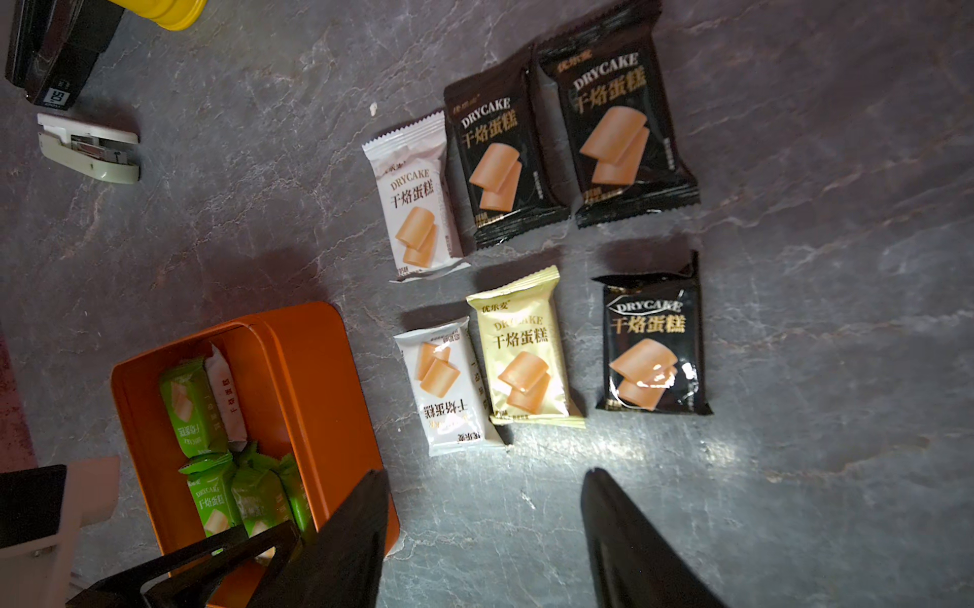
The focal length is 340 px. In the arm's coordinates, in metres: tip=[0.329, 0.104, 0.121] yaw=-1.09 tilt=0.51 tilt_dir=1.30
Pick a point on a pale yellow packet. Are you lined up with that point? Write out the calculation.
Pale yellow packet: at (515, 309)
Spot straight below the gripper: (552, 376)
Error right in the image ≈ -0.021 m
Error up in the image ≈ 0.033 m
Image right, in the arm's axes = (cos(yaw), sin(yaw)) = (cos(-1.09), sin(-1.09)) = (0.462, -0.887)
Image up, in the arm's axes = (-sin(yaw), cos(yaw)) = (0.887, 0.462)
Move = error right * image right + error up * image up = -0.021 * (0.462, -0.887) + 0.033 * (0.887, 0.462) = (0.020, 0.034) m
New position = tip + move = (0.329, 0.104) + (0.020, 0.034) = (0.349, 0.138) m
Length of the move = sqrt(0.020^2 + 0.034^2) = 0.039 m
Lined up (within 0.02 m)? 0.039 >= 0.02, so no
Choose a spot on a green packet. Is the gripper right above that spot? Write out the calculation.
Green packet: at (184, 385)
Spot straight below the gripper: (552, 376)
Error right in the image ≈ -0.291 m
Error up in the image ≈ -0.039 m
Image right, in the arm's axes = (cos(yaw), sin(yaw)) = (cos(-1.09), sin(-1.09)) = (0.462, -0.887)
Image up, in the arm's axes = (-sin(yaw), cos(yaw)) = (0.887, 0.462)
Move = error right * image right + error up * image up = -0.291 * (0.462, -0.887) + (-0.039) * (0.887, 0.462) = (-0.169, 0.240) m
New position = tip + move = (0.329, 0.104) + (-0.169, 0.240) = (0.160, 0.344) m
Length of the move = sqrt((-0.169)^2 + 0.240^2) = 0.294 m
Lined up (within 0.02 m)? 0.294 >= 0.02, so no
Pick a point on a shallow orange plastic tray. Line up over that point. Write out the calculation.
Shallow orange plastic tray: at (285, 349)
Spot straight below the gripper: (552, 376)
Error right in the image ≈ -0.161 m
Error up in the image ≈ 0.005 m
Image right, in the arm's axes = (cos(yaw), sin(yaw)) = (cos(-1.09), sin(-1.09)) = (0.462, -0.887)
Image up, in the arm's axes = (-sin(yaw), cos(yaw)) = (0.887, 0.462)
Move = error right * image right + error up * image up = -0.161 * (0.462, -0.887) + 0.005 * (0.887, 0.462) = (-0.070, 0.145) m
New position = tip + move = (0.329, 0.104) + (-0.070, 0.145) = (0.259, 0.249) m
Length of the move = sqrt((-0.070)^2 + 0.145^2) = 0.161 m
Already lined up (within 0.02 m)? 0.161 >= 0.02, so no
